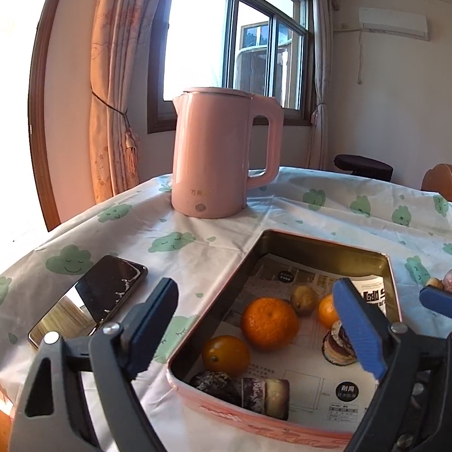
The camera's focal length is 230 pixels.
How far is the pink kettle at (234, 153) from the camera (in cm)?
39.3
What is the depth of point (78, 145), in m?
0.668
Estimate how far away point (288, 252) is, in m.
0.273
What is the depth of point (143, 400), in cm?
11.3
